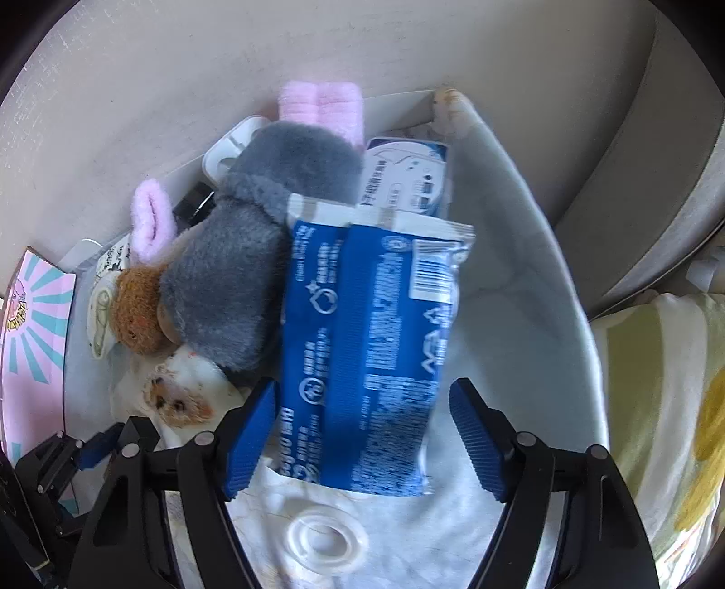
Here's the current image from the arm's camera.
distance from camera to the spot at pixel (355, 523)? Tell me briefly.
Approximately 4.2 in.
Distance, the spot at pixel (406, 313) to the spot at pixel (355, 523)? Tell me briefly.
Straight line: 4.2 in.
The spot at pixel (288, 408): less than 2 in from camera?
No
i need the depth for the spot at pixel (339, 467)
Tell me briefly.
Roughly 3.9 in from the viewpoint.
